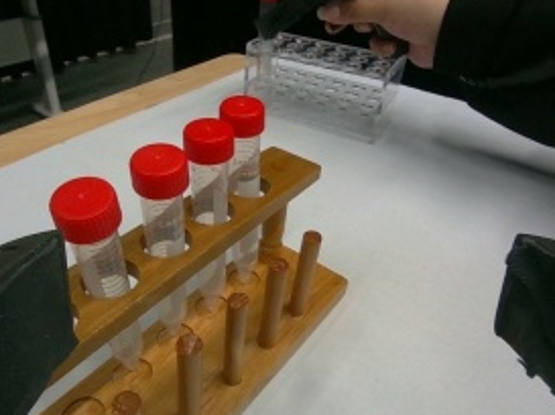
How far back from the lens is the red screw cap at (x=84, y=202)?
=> 14.0 cm.
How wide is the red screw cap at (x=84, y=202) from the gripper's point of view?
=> 2.0 cm.
